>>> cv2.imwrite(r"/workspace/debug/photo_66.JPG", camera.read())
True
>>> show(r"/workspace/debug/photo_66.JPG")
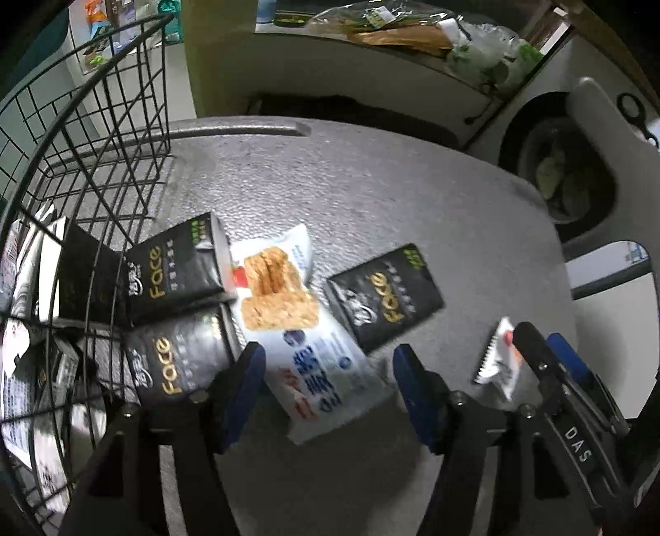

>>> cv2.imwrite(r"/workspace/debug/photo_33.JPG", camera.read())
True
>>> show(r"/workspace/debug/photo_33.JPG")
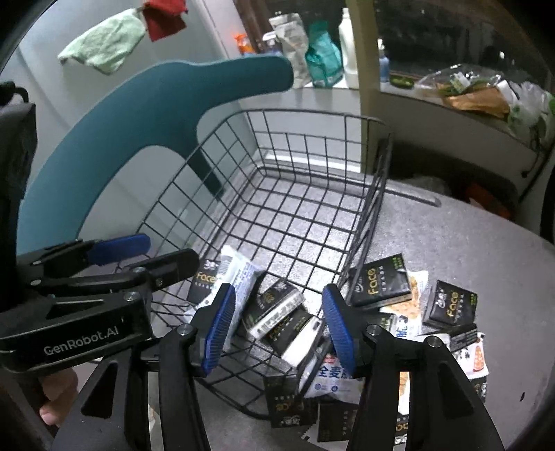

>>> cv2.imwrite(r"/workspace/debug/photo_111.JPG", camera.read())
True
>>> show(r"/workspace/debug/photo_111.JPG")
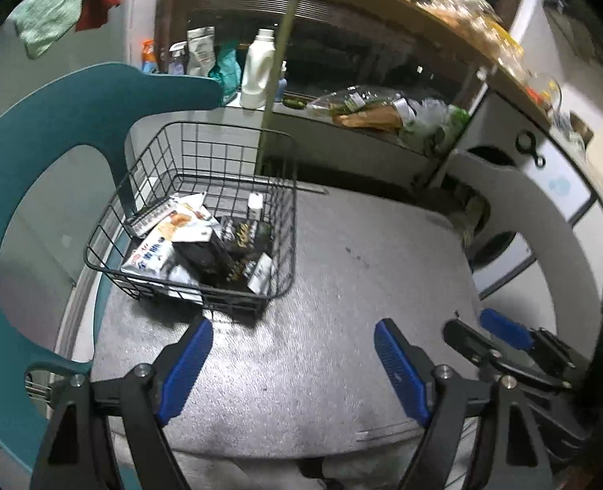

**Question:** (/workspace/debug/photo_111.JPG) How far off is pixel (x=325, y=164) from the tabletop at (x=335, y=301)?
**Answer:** ~804 millimeters

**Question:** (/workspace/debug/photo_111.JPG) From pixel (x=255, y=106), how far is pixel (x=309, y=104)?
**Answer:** ~223 millimeters

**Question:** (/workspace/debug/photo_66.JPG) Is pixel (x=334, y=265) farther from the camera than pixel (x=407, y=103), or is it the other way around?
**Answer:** pixel (x=407, y=103)

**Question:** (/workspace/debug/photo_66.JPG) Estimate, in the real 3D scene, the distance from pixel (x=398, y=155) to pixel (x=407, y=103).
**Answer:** ~621 millimeters

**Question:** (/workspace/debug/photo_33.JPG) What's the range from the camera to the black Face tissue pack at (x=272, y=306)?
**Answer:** ~192 millimeters

